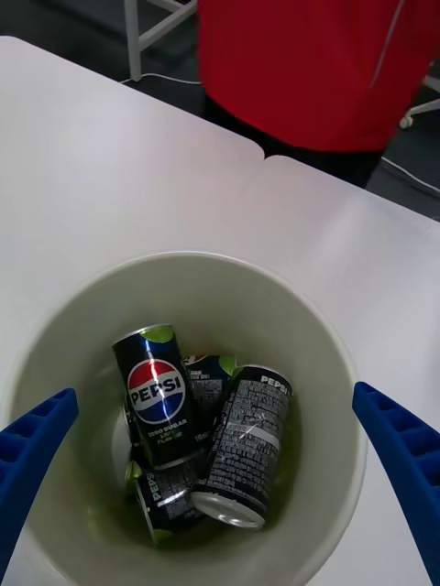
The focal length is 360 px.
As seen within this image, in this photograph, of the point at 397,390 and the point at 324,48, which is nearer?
the point at 397,390

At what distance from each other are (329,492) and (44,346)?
0.626 feet

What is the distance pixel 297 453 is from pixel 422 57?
557 mm

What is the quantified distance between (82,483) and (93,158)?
50.0cm

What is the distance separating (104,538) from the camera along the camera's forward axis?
9.31 inches

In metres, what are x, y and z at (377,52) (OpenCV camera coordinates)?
(0.218, -0.335, 0.492)

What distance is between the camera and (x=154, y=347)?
11.13 inches

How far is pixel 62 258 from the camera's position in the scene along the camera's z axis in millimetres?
498

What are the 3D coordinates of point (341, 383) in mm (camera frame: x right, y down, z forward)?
(79, 57, 230)

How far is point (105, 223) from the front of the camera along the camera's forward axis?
0.54m

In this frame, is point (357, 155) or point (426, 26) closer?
point (426, 26)

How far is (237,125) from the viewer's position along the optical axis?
2.329 ft

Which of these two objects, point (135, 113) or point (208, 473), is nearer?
point (208, 473)

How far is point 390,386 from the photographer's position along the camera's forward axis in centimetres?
46.0

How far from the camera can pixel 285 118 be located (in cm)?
62.6

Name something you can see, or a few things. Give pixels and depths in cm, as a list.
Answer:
- green bin [321,367]: 25.1 cm

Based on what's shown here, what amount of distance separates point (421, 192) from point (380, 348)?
1.67 m

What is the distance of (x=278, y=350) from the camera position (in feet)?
0.97
